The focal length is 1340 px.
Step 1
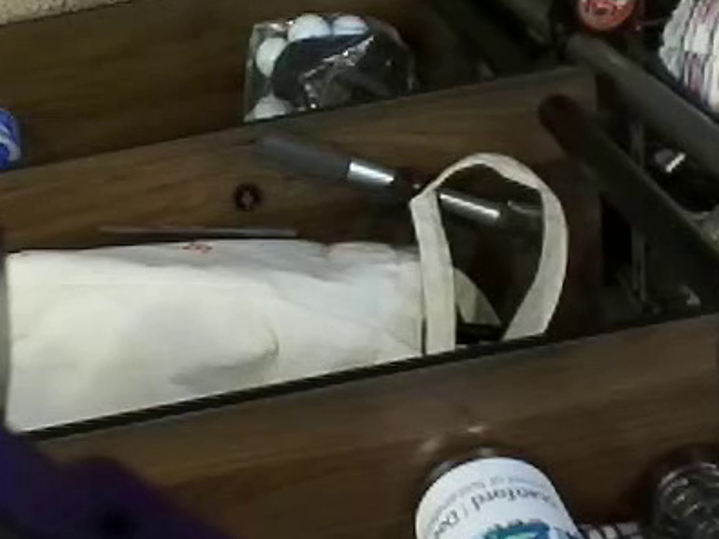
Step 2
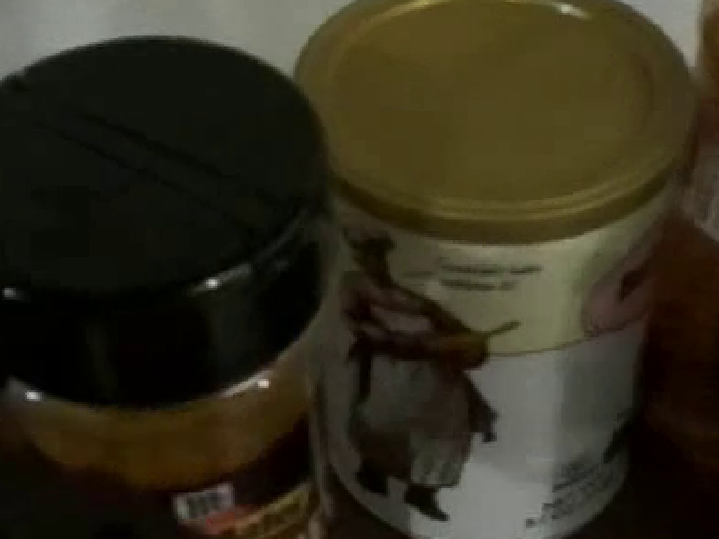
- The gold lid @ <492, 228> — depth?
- Maybe 22.5 centimeters.
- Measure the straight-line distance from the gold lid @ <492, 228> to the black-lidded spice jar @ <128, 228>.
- It's about 7.5 centimeters.
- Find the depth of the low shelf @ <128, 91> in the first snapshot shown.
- Its depth is about 143.8 centimeters.
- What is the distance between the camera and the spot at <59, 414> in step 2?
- Depth: 18.1 centimeters.
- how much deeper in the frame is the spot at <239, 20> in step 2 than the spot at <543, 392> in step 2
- 19.5 centimeters.
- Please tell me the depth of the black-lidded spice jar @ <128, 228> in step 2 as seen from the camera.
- The black-lidded spice jar @ <128, 228> in step 2 sits about 17.0 centimeters away.
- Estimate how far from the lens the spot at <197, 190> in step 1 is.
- The spot at <197, 190> in step 1 sits about 106.1 centimeters away.
